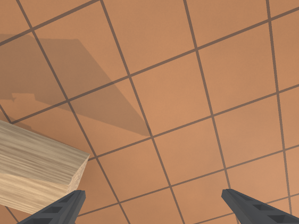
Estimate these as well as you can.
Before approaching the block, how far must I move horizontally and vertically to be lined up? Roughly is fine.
That's 0.07 m left and 0.01 m up.
